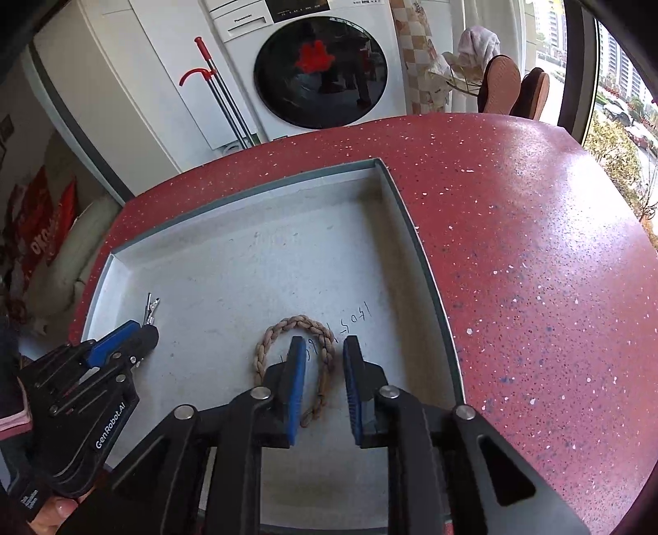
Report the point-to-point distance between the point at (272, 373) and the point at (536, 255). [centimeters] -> 18.3 cm.
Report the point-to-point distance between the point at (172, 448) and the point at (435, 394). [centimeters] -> 11.0 cm.
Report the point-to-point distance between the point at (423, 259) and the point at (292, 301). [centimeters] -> 8.2 cm.
